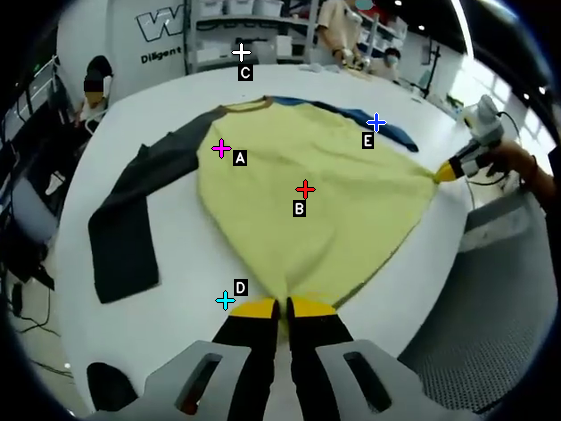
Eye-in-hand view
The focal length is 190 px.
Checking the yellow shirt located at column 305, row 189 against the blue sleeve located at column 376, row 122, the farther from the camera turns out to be the blue sleeve.
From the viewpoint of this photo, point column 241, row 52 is 75 inches away.
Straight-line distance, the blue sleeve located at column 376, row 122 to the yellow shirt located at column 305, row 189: 12 inches.
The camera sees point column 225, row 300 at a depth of 6 inches.
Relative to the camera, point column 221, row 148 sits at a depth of 11 inches.
